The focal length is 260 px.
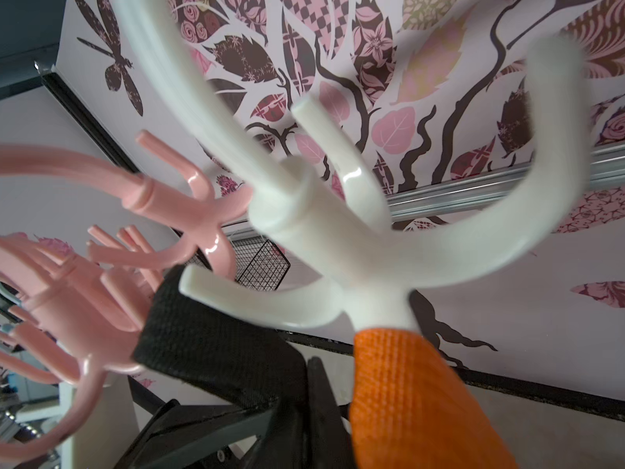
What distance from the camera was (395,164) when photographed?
39.2cm

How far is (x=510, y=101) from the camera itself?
29.0cm

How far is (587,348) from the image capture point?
1.466 feet

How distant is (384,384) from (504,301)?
0.514 metres

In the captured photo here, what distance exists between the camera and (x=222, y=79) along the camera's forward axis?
0.415 m

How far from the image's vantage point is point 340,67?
32.9cm

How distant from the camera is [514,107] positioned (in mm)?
292

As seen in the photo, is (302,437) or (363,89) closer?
(302,437)

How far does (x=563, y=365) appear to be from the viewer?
489mm

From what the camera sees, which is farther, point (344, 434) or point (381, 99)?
point (381, 99)

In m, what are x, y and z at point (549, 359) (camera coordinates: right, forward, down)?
(0.428, 0.494, 0.210)

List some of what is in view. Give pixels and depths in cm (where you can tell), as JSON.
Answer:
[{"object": "white hook", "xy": [338, 244]}, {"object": "orange strap", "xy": [408, 385], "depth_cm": 6.5}]

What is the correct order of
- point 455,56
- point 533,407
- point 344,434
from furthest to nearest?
point 533,407
point 455,56
point 344,434

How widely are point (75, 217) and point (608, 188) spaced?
98.2cm

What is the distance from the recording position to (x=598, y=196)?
0.317 m

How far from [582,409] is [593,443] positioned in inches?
2.04

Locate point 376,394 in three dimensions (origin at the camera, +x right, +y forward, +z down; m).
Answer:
(0.015, 0.065, 0.036)

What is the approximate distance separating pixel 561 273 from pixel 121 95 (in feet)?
2.833
